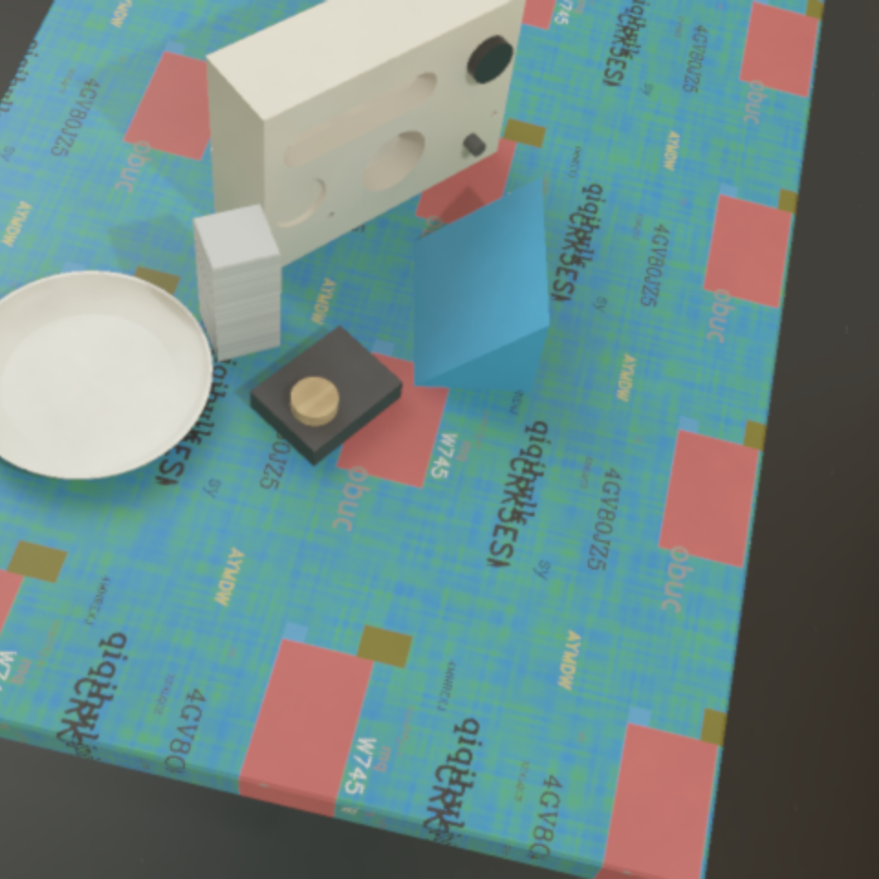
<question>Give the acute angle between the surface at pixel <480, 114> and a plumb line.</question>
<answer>0 deg.</answer>
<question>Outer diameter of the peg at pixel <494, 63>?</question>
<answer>3 cm.</answer>
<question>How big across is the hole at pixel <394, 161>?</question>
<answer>5 cm.</answer>
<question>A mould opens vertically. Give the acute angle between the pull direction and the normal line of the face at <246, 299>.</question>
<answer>90 deg.</answer>
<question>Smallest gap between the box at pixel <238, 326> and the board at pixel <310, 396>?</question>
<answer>2 cm.</answer>
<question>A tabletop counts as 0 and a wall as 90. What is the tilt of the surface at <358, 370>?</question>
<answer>0 deg.</answer>
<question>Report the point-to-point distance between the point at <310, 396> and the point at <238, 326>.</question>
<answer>6 cm.</answer>
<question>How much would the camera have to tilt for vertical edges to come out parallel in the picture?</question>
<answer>60 deg.</answer>
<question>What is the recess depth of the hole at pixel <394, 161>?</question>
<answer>2 cm.</answer>
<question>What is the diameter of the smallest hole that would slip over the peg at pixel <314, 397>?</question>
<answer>3 cm.</answer>
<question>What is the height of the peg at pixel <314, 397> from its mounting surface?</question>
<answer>1 cm.</answer>
